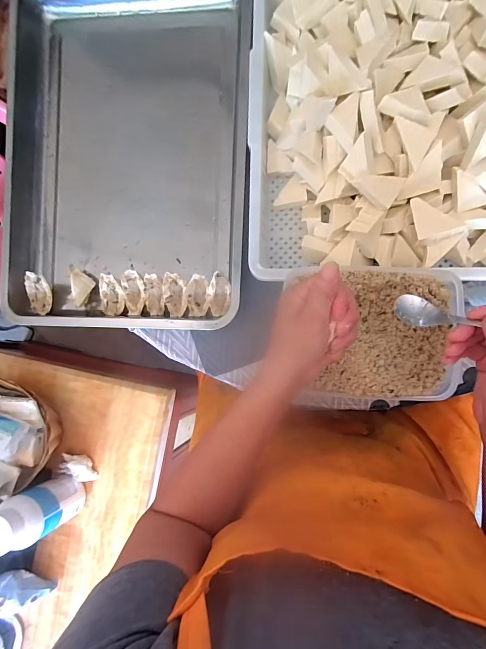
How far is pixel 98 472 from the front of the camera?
0.632 m

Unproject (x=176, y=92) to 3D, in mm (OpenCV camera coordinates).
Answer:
(-99, -351, 550)

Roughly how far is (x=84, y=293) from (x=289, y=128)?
362 millimetres

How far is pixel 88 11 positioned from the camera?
56.9 cm

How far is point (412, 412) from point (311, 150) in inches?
14.94

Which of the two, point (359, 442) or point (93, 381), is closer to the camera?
point (359, 442)

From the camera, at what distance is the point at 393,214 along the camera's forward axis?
0.416m

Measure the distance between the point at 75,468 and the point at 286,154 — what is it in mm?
634

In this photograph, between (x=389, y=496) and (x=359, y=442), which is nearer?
(x=389, y=496)

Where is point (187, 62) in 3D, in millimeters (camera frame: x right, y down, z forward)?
(-83, -402, 559)

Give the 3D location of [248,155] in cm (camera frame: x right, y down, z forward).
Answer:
(0.8, -21.8, 45.9)

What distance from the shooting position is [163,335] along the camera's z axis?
0.500 meters

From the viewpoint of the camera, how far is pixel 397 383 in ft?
1.220

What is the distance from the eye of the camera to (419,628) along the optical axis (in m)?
0.179

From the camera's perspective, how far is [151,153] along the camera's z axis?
0.527 meters

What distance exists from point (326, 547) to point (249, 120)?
48.6 centimetres

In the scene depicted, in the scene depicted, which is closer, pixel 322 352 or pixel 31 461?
pixel 322 352

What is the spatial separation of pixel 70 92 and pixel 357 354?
22.69 inches

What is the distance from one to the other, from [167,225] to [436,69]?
1.252 ft

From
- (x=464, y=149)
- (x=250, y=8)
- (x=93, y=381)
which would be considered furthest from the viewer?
(x=93, y=381)

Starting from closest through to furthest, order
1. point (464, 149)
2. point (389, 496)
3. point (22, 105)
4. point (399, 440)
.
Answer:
point (389, 496), point (464, 149), point (399, 440), point (22, 105)

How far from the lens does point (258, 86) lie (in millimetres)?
467

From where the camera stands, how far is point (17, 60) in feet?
1.762
